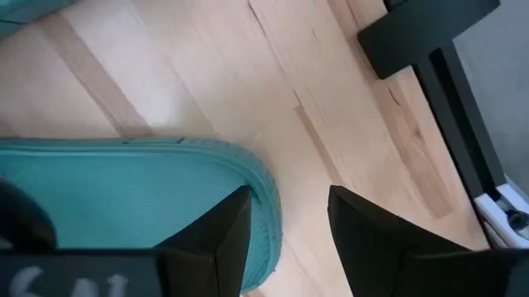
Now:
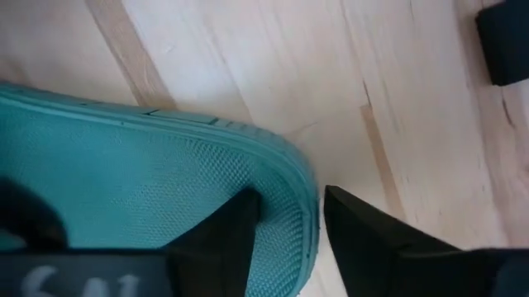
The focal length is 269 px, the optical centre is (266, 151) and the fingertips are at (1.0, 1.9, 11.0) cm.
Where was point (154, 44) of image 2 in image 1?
[126, 85]
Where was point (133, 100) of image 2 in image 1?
[116, 130]
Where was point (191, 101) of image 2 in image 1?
[163, 125]
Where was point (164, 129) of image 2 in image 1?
[142, 152]
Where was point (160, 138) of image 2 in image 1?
[140, 160]
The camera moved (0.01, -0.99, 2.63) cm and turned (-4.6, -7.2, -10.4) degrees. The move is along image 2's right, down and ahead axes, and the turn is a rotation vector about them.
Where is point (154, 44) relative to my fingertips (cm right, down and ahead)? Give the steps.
Match in image 1: (126, 85)
Lens distortion: small
Corrected for the turn = (126, 85) rotated by (4.6, 7.2, 10.4) degrees = (179, 45)
Disparity in x = 179 − 154 = 25 px
Pixels from centre = 179 − 266 = -87 px
Depth = (focal length × move right − pixels from centre × move ahead) ÷ disparity = (269 × 0.01 − (-87) × 2.63) ÷ 25 = (2.69 − (-228.81)) ÷ 25 = 231.5 ÷ 25 = 9.3 cm
Right of the camera = (x − centre x) × depth ÷ focal length = (154 − 266) × 9.3 ÷ 269 = -3.9 cm
Down from the camera = (y − centre y) × depth ÷ focal length = (44 − 151) × 9.3 ÷ 269 = -3.7 cm
From the fingertips = (right, down, depth) − fingertips = (-3.9, -3.7, 9.3) − (1.0, 1.9, 11.0) = (-4.9, -5.6, -1.7) cm
Between the fingers? no
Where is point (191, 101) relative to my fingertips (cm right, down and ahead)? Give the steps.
Match in image 1: (163, 125)
Lens distortion: small
Corrected for the turn = (163, 125) rotated by (4.6, 7.2, 10.4) degrees = (207, 90)
Disparity in x = 207 − 191 = 16 px
Pixels from centre = 207 − 266 = -59 px
Depth = (focal length × move right − pixels from centre × move ahead) ÷ disparity = (269 × 0.01 − (-59) × 2.63) ÷ 16 = (2.69 − (-155.17)) ÷ 16 = 157.86 ÷ 16 = 9.9 cm
Right of the camera = (x − centre x) × depth ÷ focal length = (191 − 266) × 9.9 ÷ 269 = -2.8 cm
Down from the camera = (y − centre y) × depth ÷ focal length = (101 − 151) × 9.9 ÷ 269 = -1.8 cm
From the fingertips = (right, down, depth) − fingertips = (-2.8, -1.8, 9.9) − (1.0, 1.9, 11.0) = (-3.8, -3.7, -1.1) cm
Between the fingers? no
